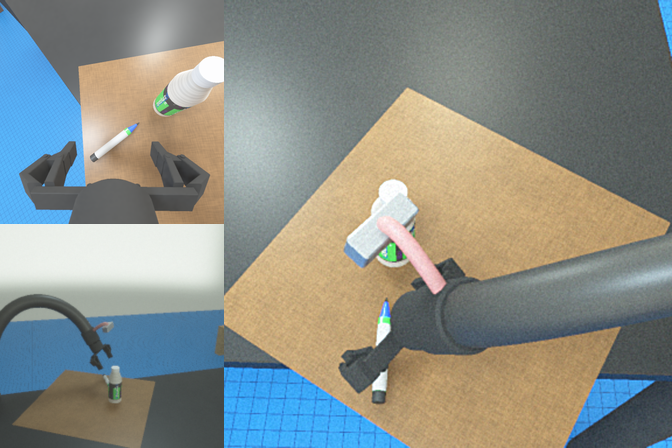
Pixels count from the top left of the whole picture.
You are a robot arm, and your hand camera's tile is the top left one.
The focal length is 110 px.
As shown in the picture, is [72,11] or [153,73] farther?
[72,11]

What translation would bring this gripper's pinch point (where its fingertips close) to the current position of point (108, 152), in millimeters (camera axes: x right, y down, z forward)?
(-10, 41, 93)

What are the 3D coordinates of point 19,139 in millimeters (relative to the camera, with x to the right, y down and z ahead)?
(-997, 296, 1190)

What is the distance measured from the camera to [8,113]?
1.269 metres

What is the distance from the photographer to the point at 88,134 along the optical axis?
9.92 inches

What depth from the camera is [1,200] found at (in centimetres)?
107.6

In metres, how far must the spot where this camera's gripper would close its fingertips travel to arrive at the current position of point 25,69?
1.740

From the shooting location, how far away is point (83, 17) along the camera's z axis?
32.7cm

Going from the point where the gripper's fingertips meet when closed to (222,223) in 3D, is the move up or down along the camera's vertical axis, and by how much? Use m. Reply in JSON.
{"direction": "down", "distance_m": 0.150}

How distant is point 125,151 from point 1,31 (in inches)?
95.07

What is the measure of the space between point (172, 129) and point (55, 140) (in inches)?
46.80

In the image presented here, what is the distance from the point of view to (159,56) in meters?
0.275

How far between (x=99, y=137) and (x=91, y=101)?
3.47 inches

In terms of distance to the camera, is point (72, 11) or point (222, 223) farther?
point (72, 11)

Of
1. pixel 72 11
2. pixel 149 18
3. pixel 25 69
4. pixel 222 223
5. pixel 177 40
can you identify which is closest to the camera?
pixel 222 223

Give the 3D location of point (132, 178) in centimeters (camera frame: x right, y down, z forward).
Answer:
(4.1, 13.5, 22.4)

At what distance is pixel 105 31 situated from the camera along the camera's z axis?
1.013ft

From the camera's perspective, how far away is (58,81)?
4.246 feet

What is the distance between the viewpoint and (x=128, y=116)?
0.825ft

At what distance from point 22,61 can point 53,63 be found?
156.3cm

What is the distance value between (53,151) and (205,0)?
138.5cm

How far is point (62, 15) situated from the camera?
0.338m

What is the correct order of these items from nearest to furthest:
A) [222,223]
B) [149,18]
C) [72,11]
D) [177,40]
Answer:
1. [222,223]
2. [177,40]
3. [149,18]
4. [72,11]

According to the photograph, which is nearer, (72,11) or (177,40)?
(177,40)

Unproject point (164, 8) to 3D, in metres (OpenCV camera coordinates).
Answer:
(0.146, -0.285, 0.305)

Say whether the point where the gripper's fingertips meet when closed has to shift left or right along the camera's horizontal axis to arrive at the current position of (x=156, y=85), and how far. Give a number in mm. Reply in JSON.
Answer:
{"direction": "right", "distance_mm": 104}

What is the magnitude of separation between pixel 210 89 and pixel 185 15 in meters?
0.296
